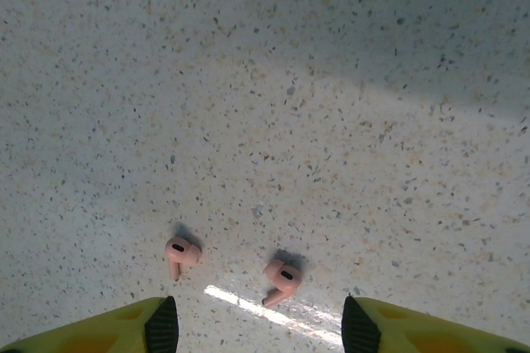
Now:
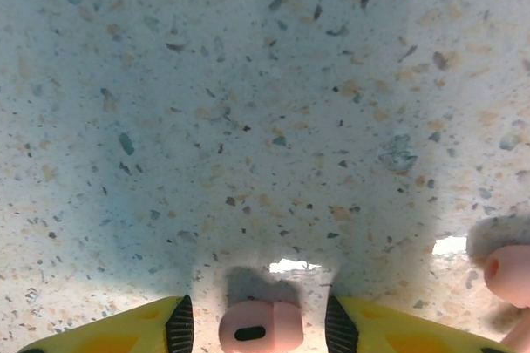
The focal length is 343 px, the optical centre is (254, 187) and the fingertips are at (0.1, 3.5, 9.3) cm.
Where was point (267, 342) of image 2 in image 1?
[182, 255]
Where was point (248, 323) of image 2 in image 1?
[179, 243]
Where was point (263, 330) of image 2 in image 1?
[183, 249]
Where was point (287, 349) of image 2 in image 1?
[188, 263]
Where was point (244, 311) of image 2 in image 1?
[180, 240]
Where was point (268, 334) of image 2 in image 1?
[184, 252]
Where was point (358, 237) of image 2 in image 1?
[234, 234]
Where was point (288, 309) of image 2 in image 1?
[196, 249]
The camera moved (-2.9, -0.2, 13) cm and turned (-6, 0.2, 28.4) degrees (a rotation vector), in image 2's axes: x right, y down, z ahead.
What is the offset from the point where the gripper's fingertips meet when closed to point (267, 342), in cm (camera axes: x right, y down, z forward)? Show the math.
Same point in image 1: (182, 255)
Lens distortion: small
With the camera's turn undone = (182, 255) rotated by (6, -0.2, -28.4) degrees = (214, 245)
Disparity in y = 245 - 342 = -97 px
Pixels from centre = 245 - 187 = 58 px
Depth = (focal length * move down - pixels from centre * move ahead) / disparity = (343 * (-0.2) - 58 * 13) / (-97) = (-68.6 - 754) / (-97) = -822.6 / (-97) = 8.5 cm
Right of the camera = (x - centre x) * depth / focal length = (267 - 254) * 8.5 / 343 = 0.3 cm
Down from the camera = (y - centre y) * depth / focal length = (342 - 187) * 8.5 / 343 = 3.8 cm
Offset = (right, down, depth) - fingertips = (0.3, 3.8, 8.5) - (0.1, 3.5, 9.3) = (0.2, 0.3, -0.8) cm
Between the fingers? yes
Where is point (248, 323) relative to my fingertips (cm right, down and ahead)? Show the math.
Same point in image 1: (179, 243)
Lens distortion: small
With the camera's turn undone = (179, 243) rotated by (6, -0.2, -28.4) degrees = (206, 237)
Disparity in y = 237 - 323 = -86 px
Pixels from centre = 237 - 187 = 50 px
Depth = (focal length * move down - pixels from centre * move ahead) / disparity = (343 * (-0.2) - 50 * 13) / (-86) = (-68.6 - 650) / (-86) = -718.6 / (-86) = 8.4 cm
Right of the camera = (x - centre x) * depth / focal length = (248 - 254) * 8.4 / 343 = -0.1 cm
Down from the camera = (y - centre y) * depth / focal length = (323 - 187) * 8.4 / 343 = 3.3 cm
Offset = (right, down, depth) - fingertips = (-0.1, 3.3, 8.4) - (0.1, 3.5, 9.3) = (-0.2, -0.2, -0.9) cm
Between the fingers? yes
